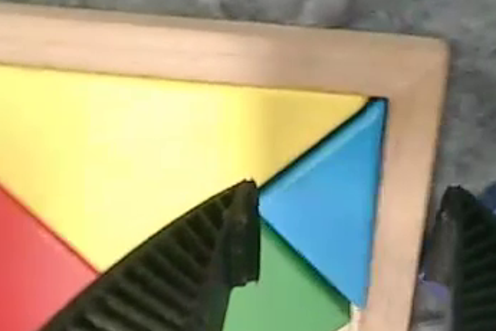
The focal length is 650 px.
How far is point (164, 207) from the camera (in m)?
0.137
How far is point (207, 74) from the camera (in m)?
0.126
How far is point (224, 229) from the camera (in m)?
0.111
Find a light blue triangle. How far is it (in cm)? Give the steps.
Location: (334, 196)
Edges: (262, 193), (375, 204)
Apparent size = sqrt((375 - 262)**2 + (204 - 193)**2) = 114 px
Real size ~ 2.3 cm
Depth = focal length * real size / apparent size = 650 * 2.3 / 114 = 13.1 cm
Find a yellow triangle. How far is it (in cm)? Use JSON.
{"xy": [112, 147], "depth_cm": 13.3}
